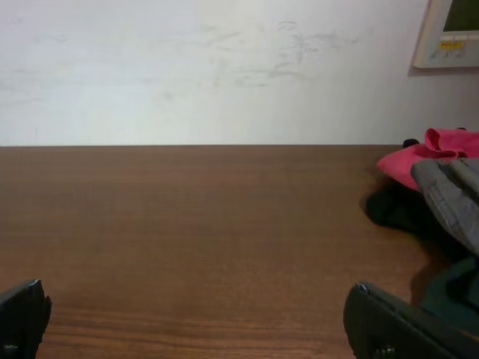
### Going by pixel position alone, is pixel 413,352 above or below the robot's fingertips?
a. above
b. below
b.

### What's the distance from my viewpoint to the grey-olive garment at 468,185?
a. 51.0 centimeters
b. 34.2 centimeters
b.

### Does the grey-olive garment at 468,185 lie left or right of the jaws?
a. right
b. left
a.

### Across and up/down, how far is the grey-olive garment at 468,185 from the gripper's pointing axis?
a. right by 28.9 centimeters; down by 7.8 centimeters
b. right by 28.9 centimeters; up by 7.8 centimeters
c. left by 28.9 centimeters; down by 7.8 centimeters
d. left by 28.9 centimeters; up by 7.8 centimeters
a.

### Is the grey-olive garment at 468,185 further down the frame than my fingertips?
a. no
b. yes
a.

